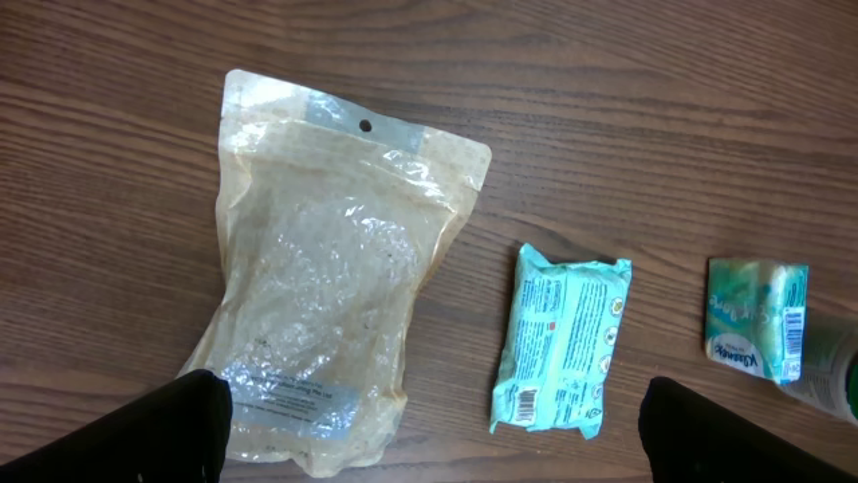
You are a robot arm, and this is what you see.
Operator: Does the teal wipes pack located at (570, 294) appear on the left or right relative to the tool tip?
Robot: My answer: right.
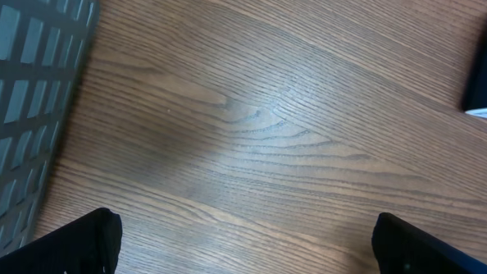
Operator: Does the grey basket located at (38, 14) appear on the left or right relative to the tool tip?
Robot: My answer: left.
